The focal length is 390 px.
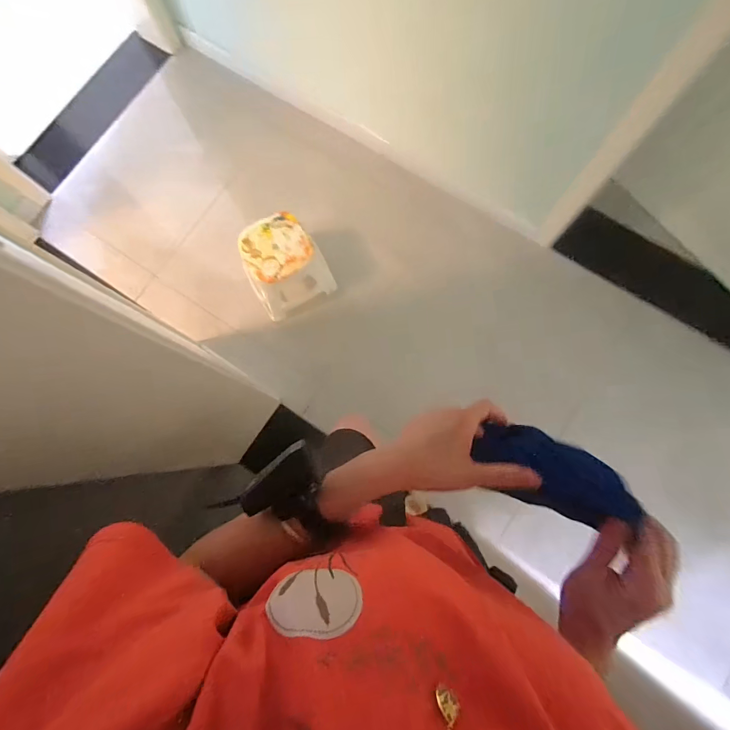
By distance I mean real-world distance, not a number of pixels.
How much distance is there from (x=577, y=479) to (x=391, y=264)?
182.2 centimetres

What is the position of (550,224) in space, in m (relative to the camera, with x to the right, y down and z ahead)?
(0.768, -0.581, 1.641)

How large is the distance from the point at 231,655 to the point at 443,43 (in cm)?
202.0

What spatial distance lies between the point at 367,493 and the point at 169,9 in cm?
232.9

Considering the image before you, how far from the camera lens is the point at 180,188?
76.41 inches

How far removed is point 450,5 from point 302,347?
1.388 meters

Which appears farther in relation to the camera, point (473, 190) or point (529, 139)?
point (473, 190)

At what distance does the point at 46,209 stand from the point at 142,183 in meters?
0.416

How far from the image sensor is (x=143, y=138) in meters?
1.834

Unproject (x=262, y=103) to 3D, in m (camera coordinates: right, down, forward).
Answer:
(-0.483, -1.222, 1.864)

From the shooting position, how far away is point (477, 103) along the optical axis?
5.304 ft

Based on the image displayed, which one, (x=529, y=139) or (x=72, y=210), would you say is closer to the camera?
(x=529, y=139)

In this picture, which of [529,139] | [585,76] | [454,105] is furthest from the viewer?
[454,105]

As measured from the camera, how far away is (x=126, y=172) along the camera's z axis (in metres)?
1.837

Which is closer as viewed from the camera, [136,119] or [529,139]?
[529,139]

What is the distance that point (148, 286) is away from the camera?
1569 mm

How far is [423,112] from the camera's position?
181.1cm

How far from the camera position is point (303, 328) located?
1597 mm

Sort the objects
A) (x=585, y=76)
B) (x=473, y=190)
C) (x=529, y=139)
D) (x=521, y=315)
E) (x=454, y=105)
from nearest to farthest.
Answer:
(x=585, y=76), (x=529, y=139), (x=454, y=105), (x=473, y=190), (x=521, y=315)

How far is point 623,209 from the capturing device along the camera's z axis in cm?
172.2

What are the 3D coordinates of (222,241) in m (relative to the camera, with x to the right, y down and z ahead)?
(-0.737, -0.634, 2.024)

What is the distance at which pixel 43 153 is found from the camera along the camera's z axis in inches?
76.08

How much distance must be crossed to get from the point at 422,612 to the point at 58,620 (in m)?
0.181
